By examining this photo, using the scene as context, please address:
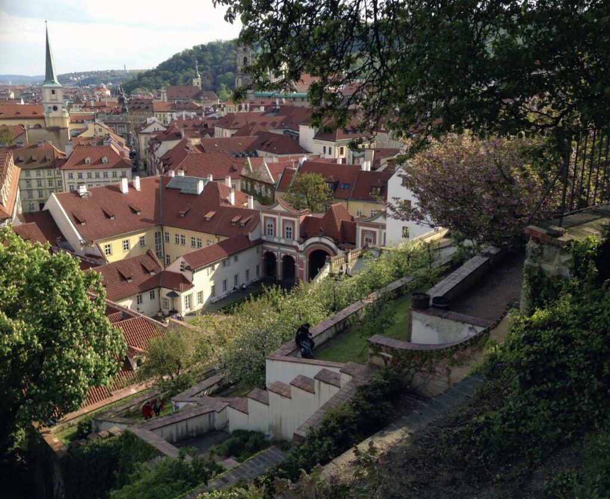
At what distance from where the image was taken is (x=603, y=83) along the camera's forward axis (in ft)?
28.6

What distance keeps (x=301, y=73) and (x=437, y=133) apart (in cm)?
324

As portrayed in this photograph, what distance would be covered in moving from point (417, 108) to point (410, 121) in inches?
22.0

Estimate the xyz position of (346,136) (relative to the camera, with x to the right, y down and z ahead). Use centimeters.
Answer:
(546, -1486, 7856)

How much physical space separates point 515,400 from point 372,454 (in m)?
2.27

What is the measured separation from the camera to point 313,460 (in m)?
9.59

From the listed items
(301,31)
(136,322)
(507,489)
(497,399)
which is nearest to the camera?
(507,489)

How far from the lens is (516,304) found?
12.2 m

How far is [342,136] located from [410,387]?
224 feet

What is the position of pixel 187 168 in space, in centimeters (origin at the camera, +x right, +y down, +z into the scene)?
(-1342, -924, 6788)

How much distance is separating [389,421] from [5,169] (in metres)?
53.9

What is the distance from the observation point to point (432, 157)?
57.7 feet

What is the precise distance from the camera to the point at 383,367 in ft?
40.4

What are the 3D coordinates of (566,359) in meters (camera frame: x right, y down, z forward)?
(3.62, 1.52, 8.25)

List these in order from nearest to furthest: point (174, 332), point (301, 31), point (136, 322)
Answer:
point (301, 31), point (174, 332), point (136, 322)

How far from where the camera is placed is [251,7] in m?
10.7

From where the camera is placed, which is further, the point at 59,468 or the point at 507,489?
the point at 59,468

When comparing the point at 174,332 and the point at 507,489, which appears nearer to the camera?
the point at 507,489

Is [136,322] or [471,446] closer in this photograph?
[471,446]

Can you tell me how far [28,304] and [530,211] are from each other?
613 inches

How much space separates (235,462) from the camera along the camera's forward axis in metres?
12.6

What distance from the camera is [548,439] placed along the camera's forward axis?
7.90 meters

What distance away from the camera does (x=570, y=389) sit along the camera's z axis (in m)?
8.20
